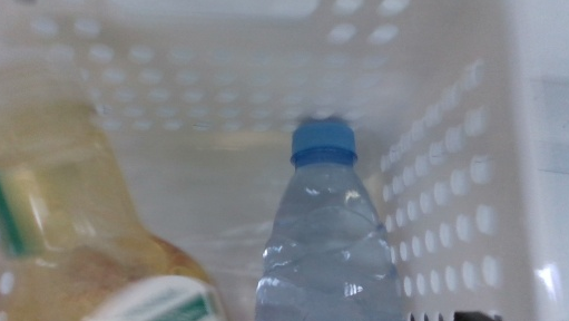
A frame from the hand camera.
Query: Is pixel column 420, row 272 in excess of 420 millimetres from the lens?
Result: No.
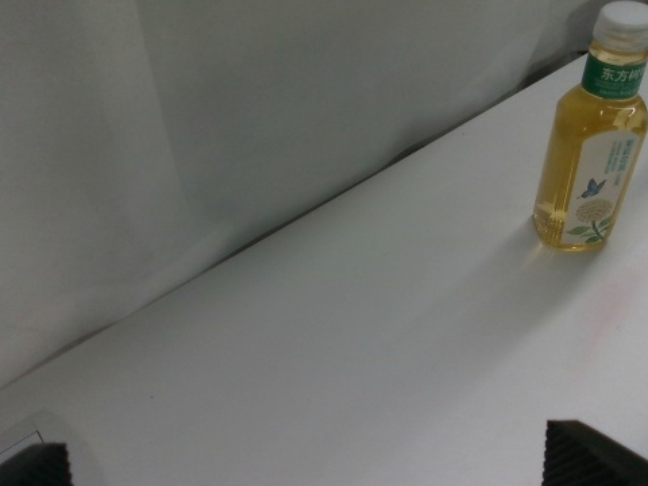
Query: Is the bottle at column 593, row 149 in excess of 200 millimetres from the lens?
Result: Yes.
